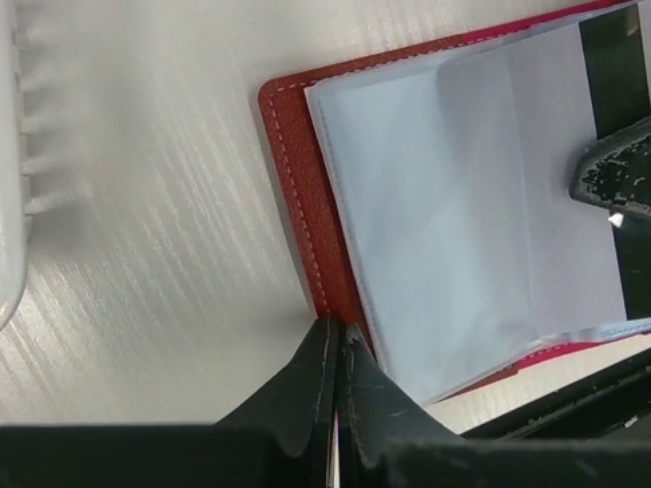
* **distance camera to pixel (574, 103):** 14 cm
* **range offset pixel (198, 273) behind pixel (361, 379):** 4 cm
* **dist pixel (198, 273) to pixel (643, 95):** 12 cm
* **pixel (325, 34) distance from viewpoint:** 14 cm
* **pixel (643, 95) distance to camera:** 13 cm
* **pixel (225, 23) z distance from camera:** 13 cm
* **camera-to-pixel (558, 258) distance:** 15 cm
